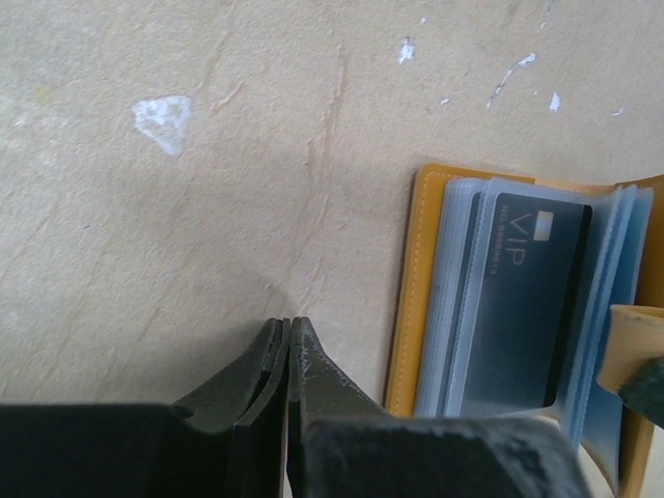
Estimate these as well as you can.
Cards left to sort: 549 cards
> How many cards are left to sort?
There are 549 cards left to sort.
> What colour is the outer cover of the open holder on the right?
Yellowish tan
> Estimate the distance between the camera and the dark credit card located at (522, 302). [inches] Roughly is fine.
7
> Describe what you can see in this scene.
An open card holder with clear plastic sleeves lies on a worn, pale surface with chipped patches, and a dark card sits in one of the sleeves. The dark jaws of a gripper reach in from the bottom edge of the view.
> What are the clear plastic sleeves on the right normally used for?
Holding and protecting cards
